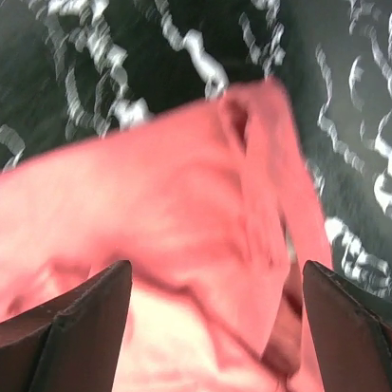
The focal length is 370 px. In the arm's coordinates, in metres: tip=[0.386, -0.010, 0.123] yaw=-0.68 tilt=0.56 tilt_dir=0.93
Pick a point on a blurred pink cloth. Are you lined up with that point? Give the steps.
Blurred pink cloth: at (150, 227)
Spot straight below the gripper: (221, 202)
Offset right in the picture ≈ -0.049 m
Offset up in the picture ≈ -0.018 m
Picture right, in the arm's axes = (cos(yaw), sin(yaw)) = (cos(-0.68), sin(-0.68)) = (0.778, -0.629)
Picture up, in the arm's axes = (-sin(yaw), cos(yaw)) = (0.629, 0.778)
Move = offset right × picture right + offset up × picture up = -0.049 × (0.778, -0.629) + (-0.018) × (0.629, 0.778) = (-0.049, 0.017) m
Goal = tip + move = (0.386, -0.010) + (-0.049, 0.017) = (0.337, 0.007) m
Length of the move = √((-0.049)² + 0.017²) = 0.052 m
Lined up (within 0.02 m)? 0.052 ≥ 0.02, so no
